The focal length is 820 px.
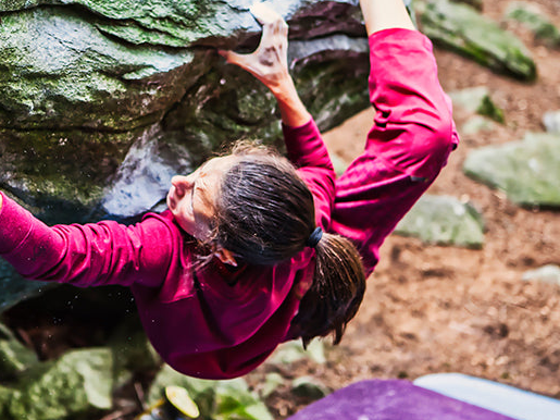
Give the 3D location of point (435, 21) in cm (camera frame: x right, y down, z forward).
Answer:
(156, -190, 836)

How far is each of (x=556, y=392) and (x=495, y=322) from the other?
0.59 meters

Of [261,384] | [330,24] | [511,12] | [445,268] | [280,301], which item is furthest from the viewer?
[511,12]

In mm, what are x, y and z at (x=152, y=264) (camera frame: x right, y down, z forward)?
(-392, 169, 2521)

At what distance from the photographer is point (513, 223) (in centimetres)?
650

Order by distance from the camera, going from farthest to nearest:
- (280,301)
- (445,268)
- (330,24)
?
(445,268) → (330,24) → (280,301)

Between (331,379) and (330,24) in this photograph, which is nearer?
(330,24)

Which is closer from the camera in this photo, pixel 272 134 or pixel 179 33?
pixel 179 33

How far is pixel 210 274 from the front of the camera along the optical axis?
2.56m

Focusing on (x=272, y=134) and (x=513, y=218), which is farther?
(x=513, y=218)

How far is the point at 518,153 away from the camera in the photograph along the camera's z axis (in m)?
7.01

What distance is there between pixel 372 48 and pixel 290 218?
0.98 metres

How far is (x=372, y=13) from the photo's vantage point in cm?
318

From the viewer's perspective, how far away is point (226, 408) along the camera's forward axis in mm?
4554

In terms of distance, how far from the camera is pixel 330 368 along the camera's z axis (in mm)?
5127

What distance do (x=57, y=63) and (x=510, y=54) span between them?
258 inches

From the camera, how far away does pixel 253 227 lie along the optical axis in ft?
7.83

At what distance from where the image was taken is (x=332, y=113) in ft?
12.6

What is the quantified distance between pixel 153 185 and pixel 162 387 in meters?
1.87

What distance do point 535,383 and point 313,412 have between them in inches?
68.4

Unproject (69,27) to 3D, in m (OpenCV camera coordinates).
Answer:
(-0.70, -0.60, 2.65)

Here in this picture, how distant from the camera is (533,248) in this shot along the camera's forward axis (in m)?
6.30

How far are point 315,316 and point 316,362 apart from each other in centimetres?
238
